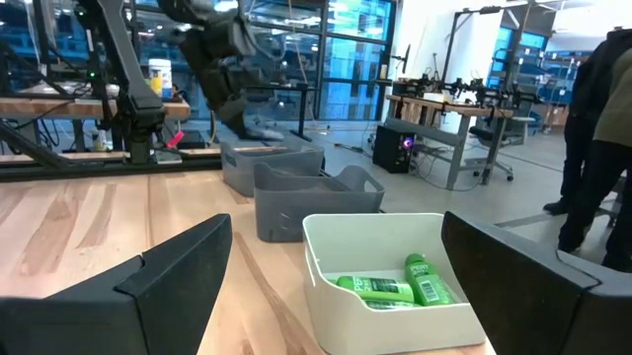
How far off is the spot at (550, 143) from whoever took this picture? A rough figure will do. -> 5.40 meters
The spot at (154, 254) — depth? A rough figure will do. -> 0.07 meters
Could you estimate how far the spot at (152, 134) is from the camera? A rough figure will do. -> 0.70 meters
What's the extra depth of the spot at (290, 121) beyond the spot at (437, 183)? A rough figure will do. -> 1.16 meters
